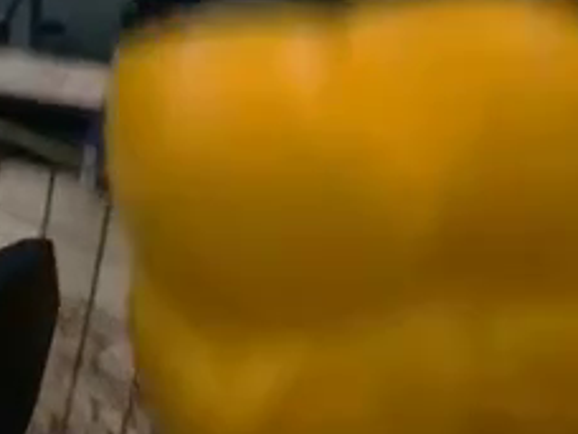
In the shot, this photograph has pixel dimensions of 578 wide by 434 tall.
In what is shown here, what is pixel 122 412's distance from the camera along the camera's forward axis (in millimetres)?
400

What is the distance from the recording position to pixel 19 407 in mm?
96

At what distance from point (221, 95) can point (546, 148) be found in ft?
0.111

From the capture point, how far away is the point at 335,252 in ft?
0.273

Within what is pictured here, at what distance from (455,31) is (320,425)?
44 mm

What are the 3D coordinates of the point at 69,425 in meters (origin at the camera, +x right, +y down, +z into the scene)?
(-0.101, 0.095, 0.387)

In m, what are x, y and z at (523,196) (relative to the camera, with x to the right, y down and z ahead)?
(0.024, -0.002, 0.085)

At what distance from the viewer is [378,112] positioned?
0.273 feet

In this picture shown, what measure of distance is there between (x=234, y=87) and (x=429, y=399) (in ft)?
0.125

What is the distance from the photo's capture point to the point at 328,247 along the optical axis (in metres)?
0.083

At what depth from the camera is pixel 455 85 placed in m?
0.084

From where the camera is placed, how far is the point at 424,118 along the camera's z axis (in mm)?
84

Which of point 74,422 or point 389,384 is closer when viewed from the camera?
point 389,384

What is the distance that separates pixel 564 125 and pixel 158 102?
1.67 inches

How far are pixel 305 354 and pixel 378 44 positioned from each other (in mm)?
33

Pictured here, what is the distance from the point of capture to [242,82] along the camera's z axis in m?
0.083

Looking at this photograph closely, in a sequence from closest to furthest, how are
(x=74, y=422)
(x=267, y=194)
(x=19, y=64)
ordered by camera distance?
(x=267, y=194) < (x=74, y=422) < (x=19, y=64)

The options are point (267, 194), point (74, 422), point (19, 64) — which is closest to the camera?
point (267, 194)

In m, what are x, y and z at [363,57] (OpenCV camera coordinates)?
(0.008, -0.017, 0.086)

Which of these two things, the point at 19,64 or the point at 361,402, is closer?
the point at 361,402

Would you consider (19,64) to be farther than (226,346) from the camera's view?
Yes

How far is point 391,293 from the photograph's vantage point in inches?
3.36
